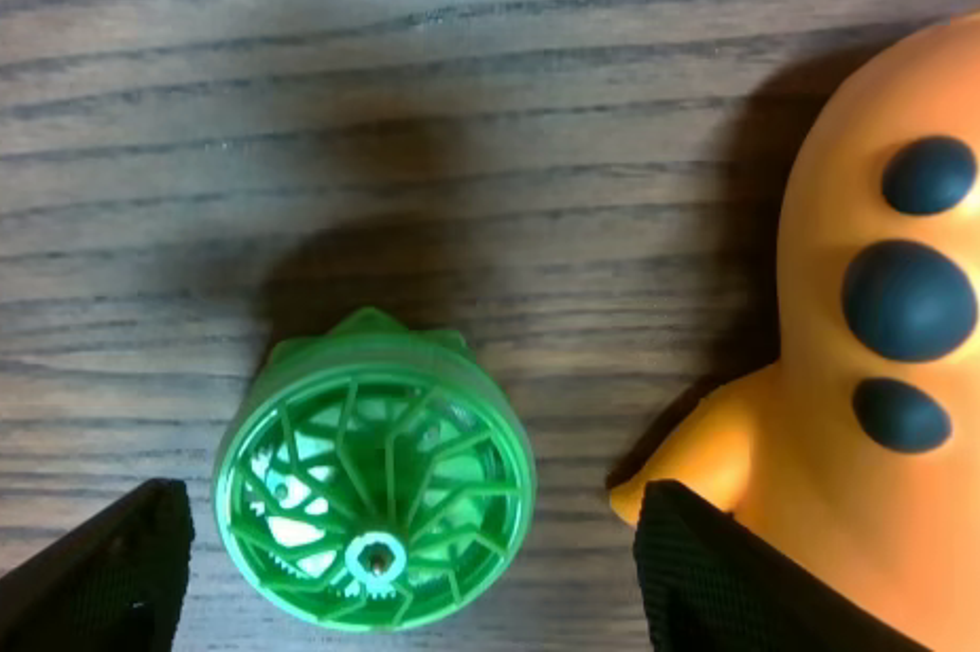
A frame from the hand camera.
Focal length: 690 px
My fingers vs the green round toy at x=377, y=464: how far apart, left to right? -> Left 0.3 centimetres
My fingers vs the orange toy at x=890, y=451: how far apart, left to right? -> Right 6.1 centimetres
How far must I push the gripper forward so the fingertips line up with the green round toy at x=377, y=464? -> ~0.8 centimetres
